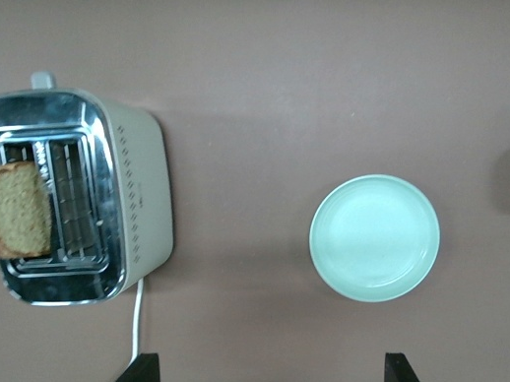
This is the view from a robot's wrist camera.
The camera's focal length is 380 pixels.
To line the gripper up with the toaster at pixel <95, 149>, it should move 214 millimetres to the left and 115 millimetres up.
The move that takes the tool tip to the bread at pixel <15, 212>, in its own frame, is 300 millimetres to the left, 45 millimetres up and 254 millimetres forward.
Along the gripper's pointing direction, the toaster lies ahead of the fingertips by 267 millimetres.
